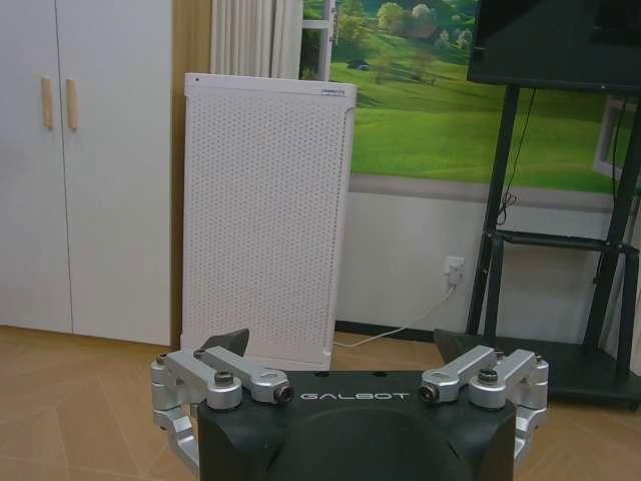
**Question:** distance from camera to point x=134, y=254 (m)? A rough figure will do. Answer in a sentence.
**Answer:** The estimated depth of point x=134, y=254 from the camera is 1.4 meters.

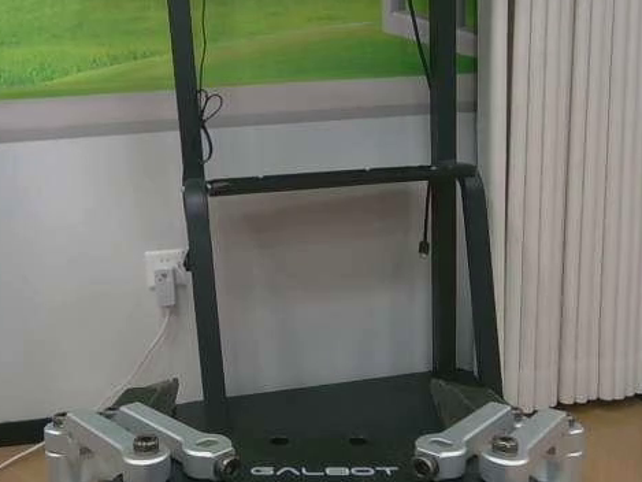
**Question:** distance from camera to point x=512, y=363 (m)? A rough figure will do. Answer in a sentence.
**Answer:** The estimated depth of point x=512, y=363 from the camera is 1.2 meters.

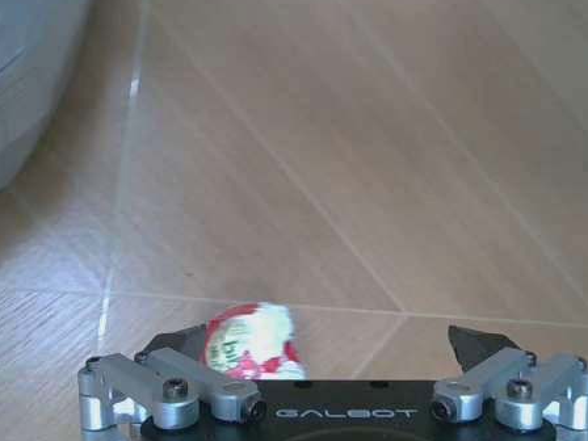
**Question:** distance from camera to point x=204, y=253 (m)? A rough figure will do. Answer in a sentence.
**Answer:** The estimated depth of point x=204, y=253 from the camera is 0.3 meters.

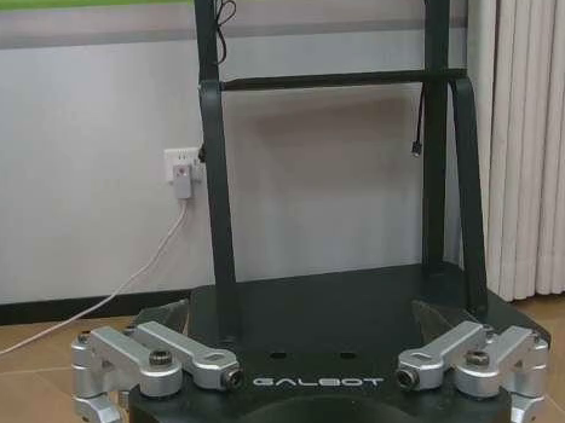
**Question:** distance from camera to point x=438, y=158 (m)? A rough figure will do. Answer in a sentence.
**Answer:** The estimated depth of point x=438, y=158 from the camera is 1.1 meters.

